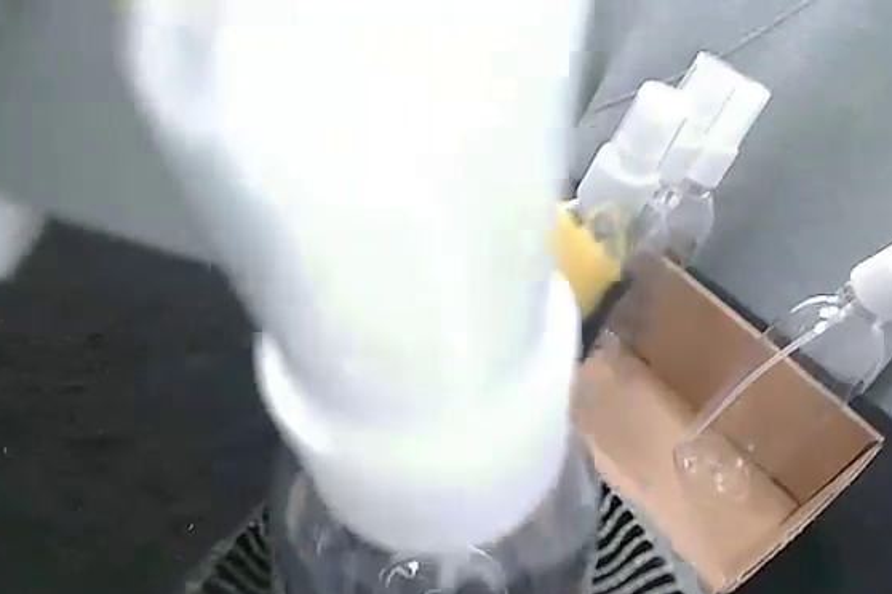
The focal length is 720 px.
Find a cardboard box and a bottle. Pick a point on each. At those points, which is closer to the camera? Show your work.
Cardboard box: pixel (635, 406), depth ≈ 33.4 cm
Bottle: pixel (830, 334), depth ≈ 26.5 cm
Depths: 26.5 < 33.4
Closer to the camera: bottle
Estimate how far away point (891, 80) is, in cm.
50.3
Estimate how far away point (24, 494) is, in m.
0.210
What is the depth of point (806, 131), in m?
0.543
